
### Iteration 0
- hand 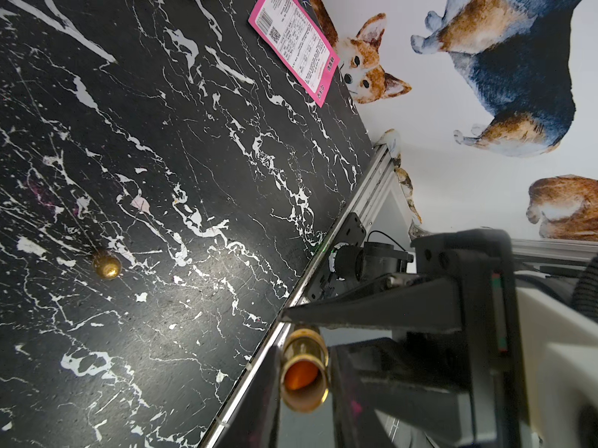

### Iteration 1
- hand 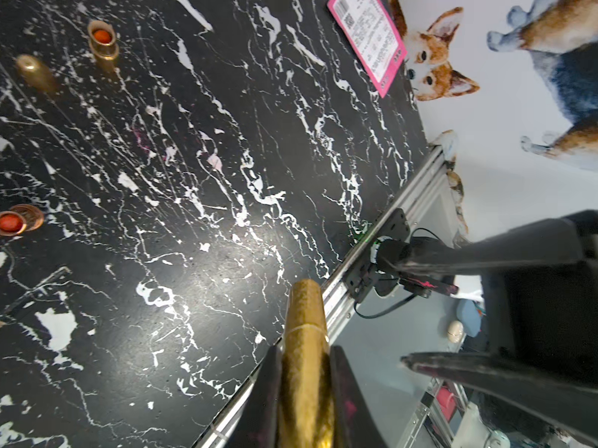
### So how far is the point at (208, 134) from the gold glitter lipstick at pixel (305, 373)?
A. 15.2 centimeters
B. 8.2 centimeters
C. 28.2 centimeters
C

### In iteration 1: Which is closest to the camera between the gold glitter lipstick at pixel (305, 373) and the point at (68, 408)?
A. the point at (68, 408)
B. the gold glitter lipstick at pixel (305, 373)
B

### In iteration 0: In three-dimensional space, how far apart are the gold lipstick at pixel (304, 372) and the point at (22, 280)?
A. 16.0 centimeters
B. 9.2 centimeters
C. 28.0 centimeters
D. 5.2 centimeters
C

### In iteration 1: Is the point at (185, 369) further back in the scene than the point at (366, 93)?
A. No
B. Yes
A

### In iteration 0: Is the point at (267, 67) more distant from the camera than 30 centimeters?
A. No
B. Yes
B

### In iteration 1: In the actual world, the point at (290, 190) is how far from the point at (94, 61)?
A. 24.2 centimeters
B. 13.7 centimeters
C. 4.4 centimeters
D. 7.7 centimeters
A

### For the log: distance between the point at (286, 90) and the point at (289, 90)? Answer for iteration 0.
0.6 centimeters.

